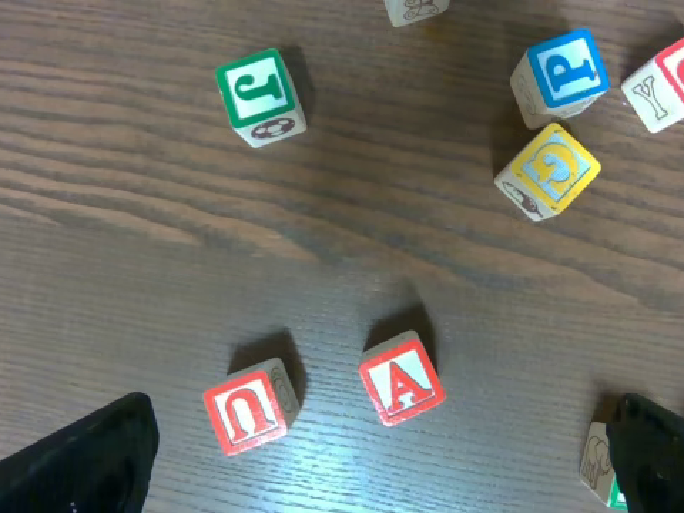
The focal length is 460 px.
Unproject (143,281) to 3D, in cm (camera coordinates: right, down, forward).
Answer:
(-10.0, 1.3, 24.1)

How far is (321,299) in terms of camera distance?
0.232 m

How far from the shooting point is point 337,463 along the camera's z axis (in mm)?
228

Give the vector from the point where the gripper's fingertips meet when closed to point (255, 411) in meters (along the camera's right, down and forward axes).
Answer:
(-0.043, 0.033, 0.107)

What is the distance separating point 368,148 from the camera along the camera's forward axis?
9.14 inches

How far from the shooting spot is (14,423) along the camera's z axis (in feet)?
0.803

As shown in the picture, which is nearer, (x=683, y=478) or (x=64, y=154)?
(x=683, y=478)

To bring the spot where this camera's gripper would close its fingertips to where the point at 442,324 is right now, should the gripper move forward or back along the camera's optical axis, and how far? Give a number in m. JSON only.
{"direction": "forward", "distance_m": 0.131}

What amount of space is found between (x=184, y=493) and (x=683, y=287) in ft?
0.878

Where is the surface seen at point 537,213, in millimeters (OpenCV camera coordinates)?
(91, -20, 208)

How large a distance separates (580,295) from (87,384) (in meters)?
0.250

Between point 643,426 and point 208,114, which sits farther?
point 208,114

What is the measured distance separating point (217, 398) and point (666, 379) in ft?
0.698

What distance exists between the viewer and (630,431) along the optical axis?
0.082 meters

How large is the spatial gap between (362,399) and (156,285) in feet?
0.388

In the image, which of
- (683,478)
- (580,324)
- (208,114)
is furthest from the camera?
(208,114)

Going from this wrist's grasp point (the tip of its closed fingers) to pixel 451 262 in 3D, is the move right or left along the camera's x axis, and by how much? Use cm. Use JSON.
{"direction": "right", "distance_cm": 4.8}

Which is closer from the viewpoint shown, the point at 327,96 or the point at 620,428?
the point at 620,428

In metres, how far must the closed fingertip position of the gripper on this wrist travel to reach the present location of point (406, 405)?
0.108

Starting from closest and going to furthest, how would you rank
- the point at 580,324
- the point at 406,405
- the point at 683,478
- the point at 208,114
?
the point at 683,478, the point at 406,405, the point at 580,324, the point at 208,114

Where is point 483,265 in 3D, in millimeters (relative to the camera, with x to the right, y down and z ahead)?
(70, 5, 225)

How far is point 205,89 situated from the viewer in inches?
9.50

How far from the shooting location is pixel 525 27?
226mm

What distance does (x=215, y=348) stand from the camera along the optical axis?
0.236 m

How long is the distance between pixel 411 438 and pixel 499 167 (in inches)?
5.55

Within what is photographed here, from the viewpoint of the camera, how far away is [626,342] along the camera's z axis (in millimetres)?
216

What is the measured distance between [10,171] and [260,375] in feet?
0.561
